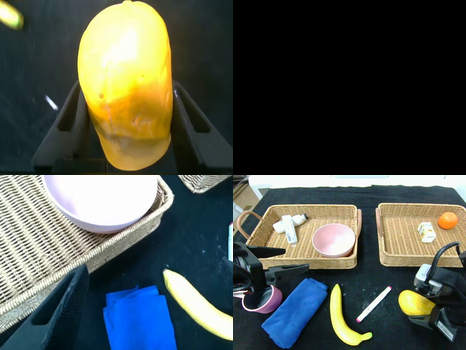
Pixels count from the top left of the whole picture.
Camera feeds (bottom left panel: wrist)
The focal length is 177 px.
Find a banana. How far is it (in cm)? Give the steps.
Pixel: (203, 309)
Opposite edges: (193, 319), (208, 301)
Size in pixels = sqrt((208 - 193)^2 + (319 - 301)^2) = 23 px
True size ≈ 3.6 cm
Distance = focal length * true size / size in pixels = 177 * 3.6 / 23 = 27.7 cm
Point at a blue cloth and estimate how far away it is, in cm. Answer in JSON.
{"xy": [140, 329], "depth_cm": 23.3}
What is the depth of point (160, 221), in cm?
30.5
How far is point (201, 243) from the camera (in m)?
0.327
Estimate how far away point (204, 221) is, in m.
0.341
